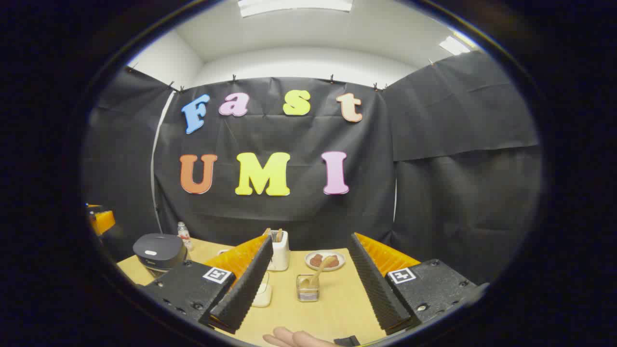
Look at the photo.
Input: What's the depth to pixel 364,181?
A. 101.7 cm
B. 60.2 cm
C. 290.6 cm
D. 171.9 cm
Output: A.
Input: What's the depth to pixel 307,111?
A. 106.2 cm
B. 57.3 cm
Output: A.
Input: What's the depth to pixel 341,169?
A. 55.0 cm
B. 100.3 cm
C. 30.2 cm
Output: B.
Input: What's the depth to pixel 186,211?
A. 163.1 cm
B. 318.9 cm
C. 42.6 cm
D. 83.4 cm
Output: D.
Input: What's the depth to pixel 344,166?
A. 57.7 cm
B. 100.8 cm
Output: B.
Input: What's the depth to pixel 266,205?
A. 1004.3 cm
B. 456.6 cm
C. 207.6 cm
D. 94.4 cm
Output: D.
